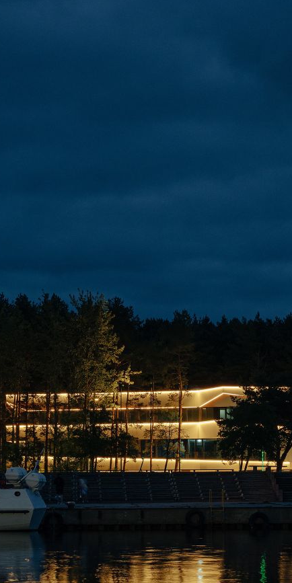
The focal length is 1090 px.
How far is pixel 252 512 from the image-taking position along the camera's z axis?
73.9 m

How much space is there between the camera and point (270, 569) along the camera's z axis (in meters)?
46.2

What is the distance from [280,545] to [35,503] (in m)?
16.1

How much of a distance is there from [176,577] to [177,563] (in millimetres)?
6499

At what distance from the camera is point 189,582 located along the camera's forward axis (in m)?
40.5

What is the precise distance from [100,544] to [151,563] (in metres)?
12.5

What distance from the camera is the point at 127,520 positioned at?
72.0 metres

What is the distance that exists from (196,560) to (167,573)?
6.98 metres

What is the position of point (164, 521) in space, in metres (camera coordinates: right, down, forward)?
(1.25, 15.55, 72.61)

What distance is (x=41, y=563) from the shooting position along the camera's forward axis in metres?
48.9

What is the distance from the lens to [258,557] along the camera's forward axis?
5283 cm

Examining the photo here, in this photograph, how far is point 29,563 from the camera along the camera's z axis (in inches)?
1906

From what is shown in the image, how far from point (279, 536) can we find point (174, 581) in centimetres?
2755

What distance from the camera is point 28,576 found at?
42.7m

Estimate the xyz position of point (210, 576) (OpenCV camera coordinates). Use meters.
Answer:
(2.58, 11.47, 43.05)

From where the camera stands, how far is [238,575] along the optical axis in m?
43.8

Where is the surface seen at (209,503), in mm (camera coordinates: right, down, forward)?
(4508, 15083, 76278)

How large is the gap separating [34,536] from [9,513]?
8.62ft
